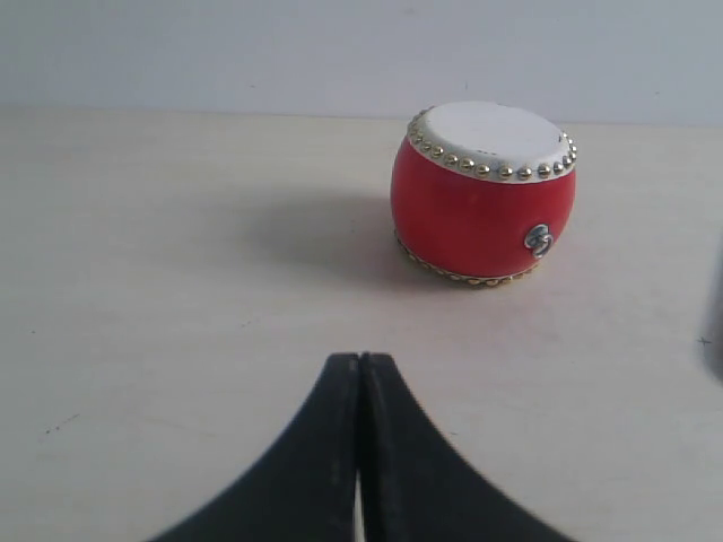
The camera sees the spot at pixel x=623, y=442 at a depth of 32 centimetres.
Between the spot at pixel x=460, y=434 and the spot at pixel x=402, y=308, the one lying at greater depth is the spot at pixel x=402, y=308.
The distance between the lens and the spot at pixel x=266, y=349 is 35 centimetres.
